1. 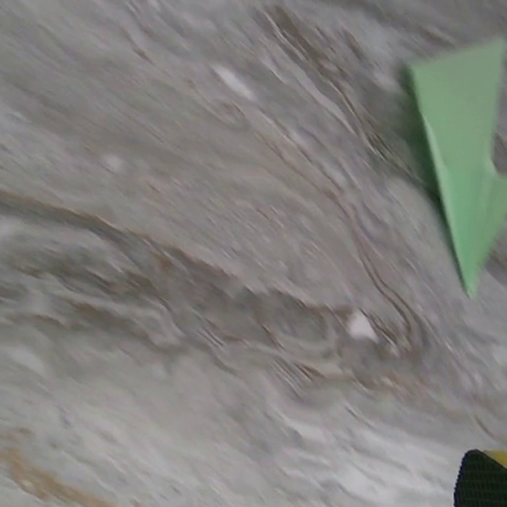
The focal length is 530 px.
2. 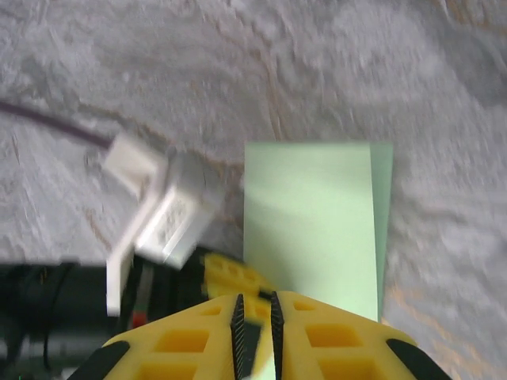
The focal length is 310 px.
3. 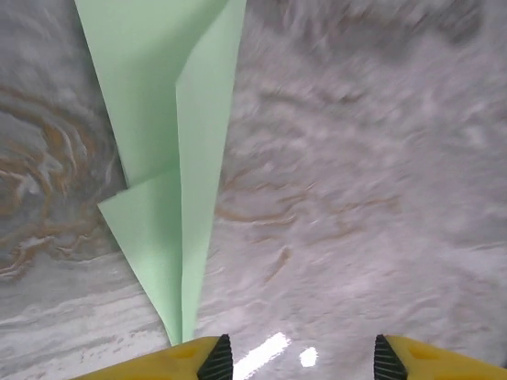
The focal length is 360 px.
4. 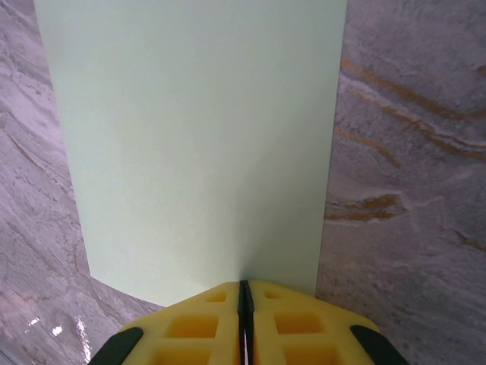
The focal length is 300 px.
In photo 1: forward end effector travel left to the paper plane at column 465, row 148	13 inches
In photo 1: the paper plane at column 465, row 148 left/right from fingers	8 inches right
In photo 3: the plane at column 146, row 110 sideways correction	3 inches left
